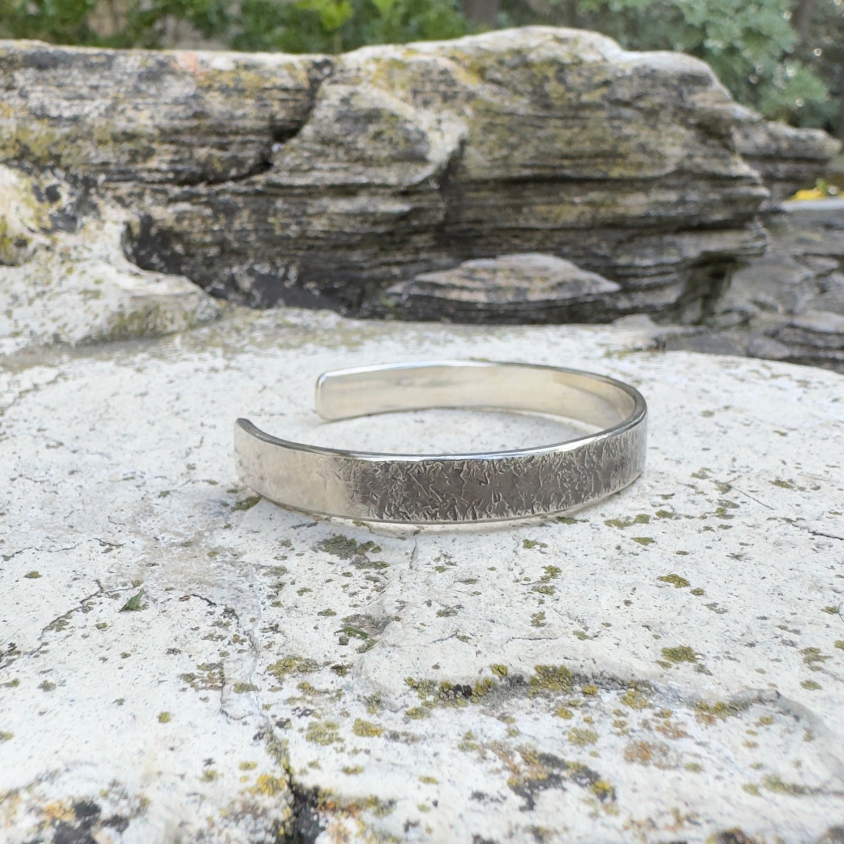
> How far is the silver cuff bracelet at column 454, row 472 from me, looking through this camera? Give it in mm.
189 mm.
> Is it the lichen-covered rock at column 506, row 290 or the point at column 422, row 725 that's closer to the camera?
The point at column 422, row 725.
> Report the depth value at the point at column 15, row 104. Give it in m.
0.316 m.
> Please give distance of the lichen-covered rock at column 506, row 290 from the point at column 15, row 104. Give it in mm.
139 mm.
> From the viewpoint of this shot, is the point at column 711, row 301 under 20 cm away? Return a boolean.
False
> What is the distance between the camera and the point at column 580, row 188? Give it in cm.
36.5 cm.
